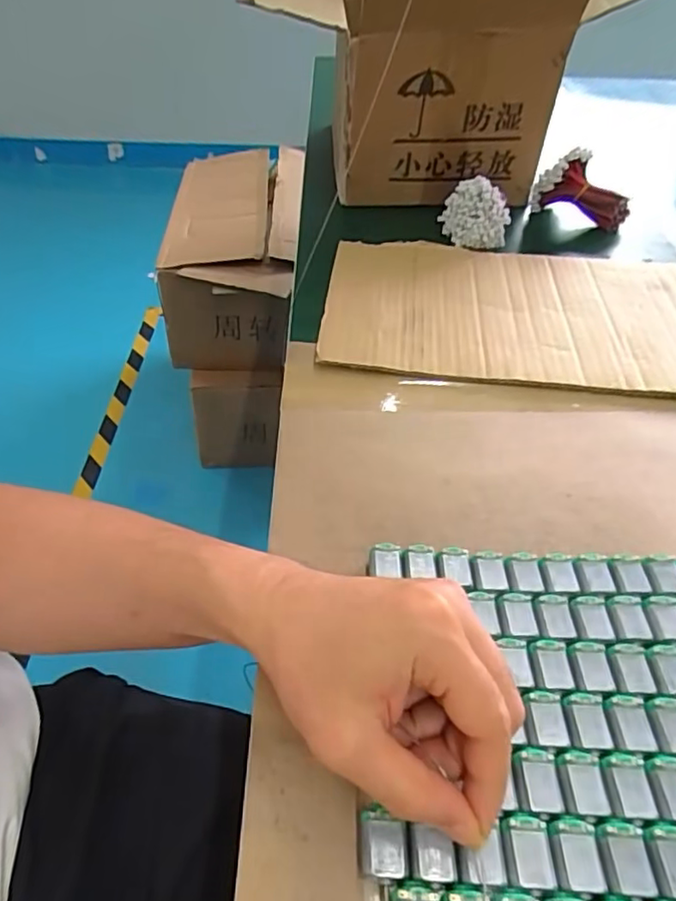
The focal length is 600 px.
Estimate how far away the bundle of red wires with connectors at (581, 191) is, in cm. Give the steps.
Edges: (534, 184), (629, 210)
Physical size ≈ 10.7 cm
Size in the image = √((629 − 534)² + (210 − 184)²) = 98 px
Distance from the camera = focal length × physical size ÷ size in the image = 600 × 10.7 ÷ 98 = 65.5 cm
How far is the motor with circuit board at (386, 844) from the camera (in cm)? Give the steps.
Edges: (377, 807), (380, 882)
Physical size ≈ 3.2 cm
Size in the image = √((380 − 377)² + (882 − 807)²) = 75 px
Distance from the camera = focal length × physical size ÷ size in the image = 600 × 3.2 ÷ 75 = 25.6 cm
